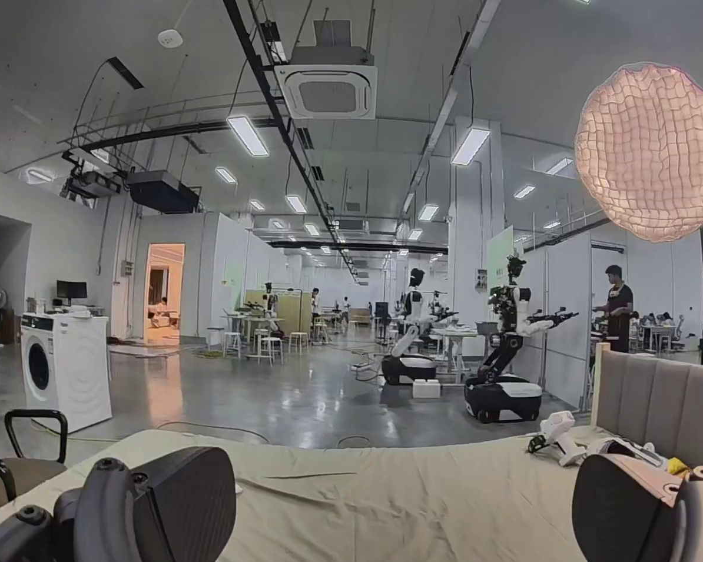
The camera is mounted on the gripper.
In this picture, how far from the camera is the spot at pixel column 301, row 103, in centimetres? 346.4 centimetres or so.
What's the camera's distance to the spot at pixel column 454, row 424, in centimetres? The depth is 262.3 centimetres.
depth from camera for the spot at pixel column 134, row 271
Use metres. The camera is 6.720 metres from the spot at pixel column 134, row 271.
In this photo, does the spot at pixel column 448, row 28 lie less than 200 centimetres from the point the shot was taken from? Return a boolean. false
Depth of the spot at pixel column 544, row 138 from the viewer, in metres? Its depth is about 6.253 metres.
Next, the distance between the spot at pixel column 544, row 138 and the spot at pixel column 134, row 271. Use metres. Close to 9.706 metres.
